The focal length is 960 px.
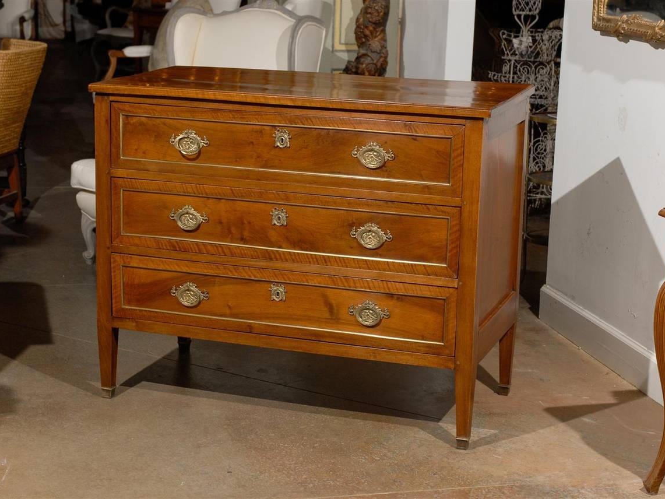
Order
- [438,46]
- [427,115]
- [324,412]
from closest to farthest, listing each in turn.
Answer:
[427,115] < [324,412] < [438,46]

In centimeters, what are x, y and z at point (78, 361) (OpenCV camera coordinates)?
(-102, 45, 386)

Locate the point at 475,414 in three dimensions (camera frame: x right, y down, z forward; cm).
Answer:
(51, 59, 345)

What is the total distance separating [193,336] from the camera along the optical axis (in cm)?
328

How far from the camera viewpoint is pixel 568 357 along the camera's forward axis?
404 centimetres

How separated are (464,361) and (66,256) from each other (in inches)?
118

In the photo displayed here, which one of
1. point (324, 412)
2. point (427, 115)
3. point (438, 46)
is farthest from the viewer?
point (438, 46)

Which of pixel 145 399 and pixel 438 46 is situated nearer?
pixel 145 399

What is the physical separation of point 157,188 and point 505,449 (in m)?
1.43

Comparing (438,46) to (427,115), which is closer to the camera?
(427,115)

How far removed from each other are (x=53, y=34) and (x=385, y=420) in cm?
1422

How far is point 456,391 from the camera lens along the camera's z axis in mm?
3083

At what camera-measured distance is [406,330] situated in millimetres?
3043

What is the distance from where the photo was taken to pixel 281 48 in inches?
200

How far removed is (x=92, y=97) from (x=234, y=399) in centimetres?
813

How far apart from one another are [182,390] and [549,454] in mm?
1348

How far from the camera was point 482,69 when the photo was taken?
23.4ft

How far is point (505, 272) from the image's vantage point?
345 centimetres

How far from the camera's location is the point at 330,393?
3.60 m

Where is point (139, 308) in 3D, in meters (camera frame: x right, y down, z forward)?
(-0.66, 0.20, 3.31)

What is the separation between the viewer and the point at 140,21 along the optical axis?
974cm

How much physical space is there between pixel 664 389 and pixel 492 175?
824mm

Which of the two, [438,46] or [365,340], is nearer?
[365,340]
